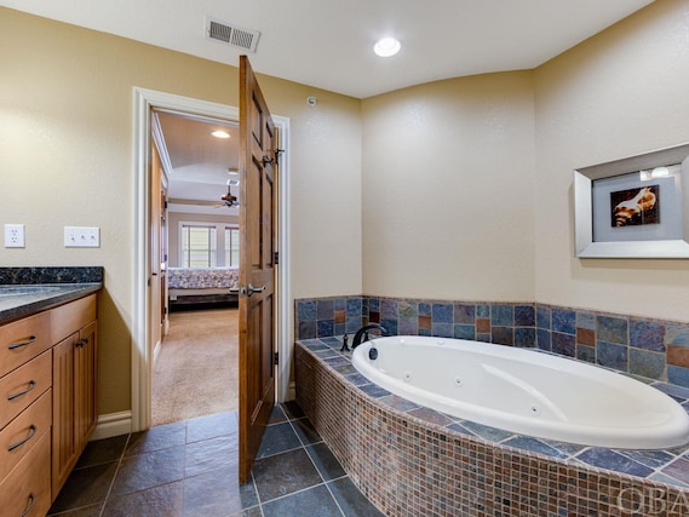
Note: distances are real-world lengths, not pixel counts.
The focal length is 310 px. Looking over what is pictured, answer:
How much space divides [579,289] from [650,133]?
881 mm

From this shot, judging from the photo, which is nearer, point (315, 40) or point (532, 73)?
point (315, 40)

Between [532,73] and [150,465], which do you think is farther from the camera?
[532,73]

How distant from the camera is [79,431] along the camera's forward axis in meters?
1.42

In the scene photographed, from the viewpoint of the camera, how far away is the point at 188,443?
1711 mm

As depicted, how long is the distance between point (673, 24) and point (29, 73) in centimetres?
324

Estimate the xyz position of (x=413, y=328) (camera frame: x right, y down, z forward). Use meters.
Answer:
(0.51, 0.52, 2.28)

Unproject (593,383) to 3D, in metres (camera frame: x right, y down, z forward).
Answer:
(1.24, 0.62, 1.55)

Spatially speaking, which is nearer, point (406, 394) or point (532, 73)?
point (406, 394)

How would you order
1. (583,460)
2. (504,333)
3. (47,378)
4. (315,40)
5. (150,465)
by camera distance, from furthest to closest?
1. (504,333)
2. (315,40)
3. (150,465)
4. (47,378)
5. (583,460)

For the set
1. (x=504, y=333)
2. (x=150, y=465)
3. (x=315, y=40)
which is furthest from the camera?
(x=504, y=333)

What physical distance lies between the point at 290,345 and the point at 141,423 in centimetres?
99

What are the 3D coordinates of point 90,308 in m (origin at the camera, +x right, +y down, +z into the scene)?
(-1.34, 0.26, 1.58)

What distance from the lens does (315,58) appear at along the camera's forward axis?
197 centimetres

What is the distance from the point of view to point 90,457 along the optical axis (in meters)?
1.56

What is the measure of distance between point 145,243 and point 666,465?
2422mm

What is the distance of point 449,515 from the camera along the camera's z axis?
1.08m

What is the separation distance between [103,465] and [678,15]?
11.6 feet

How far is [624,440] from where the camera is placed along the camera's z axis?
3.24 ft

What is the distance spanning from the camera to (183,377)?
265 centimetres

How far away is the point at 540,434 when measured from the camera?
104cm

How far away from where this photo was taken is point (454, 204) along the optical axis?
221cm

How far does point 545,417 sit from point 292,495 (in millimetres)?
1306
